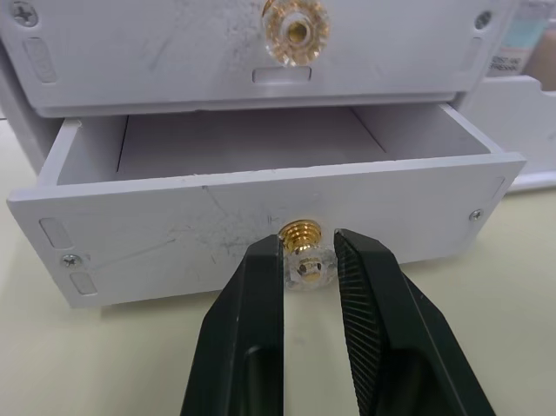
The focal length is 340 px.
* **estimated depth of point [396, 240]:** 12 cm.
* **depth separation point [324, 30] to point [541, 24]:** 5 cm.
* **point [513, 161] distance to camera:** 10 cm.
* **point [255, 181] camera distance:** 9 cm.
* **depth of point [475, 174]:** 10 cm.
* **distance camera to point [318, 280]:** 11 cm.
